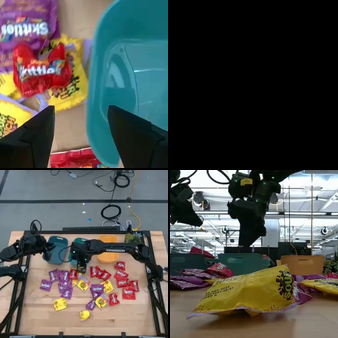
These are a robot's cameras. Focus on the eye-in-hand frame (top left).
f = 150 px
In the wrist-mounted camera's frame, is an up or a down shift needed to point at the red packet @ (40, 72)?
up
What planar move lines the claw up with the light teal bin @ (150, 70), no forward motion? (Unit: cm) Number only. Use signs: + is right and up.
9.4, 0.8
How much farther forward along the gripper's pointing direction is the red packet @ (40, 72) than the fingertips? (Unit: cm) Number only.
6.2
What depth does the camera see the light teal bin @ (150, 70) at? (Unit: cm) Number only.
18.6
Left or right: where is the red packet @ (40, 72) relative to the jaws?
left
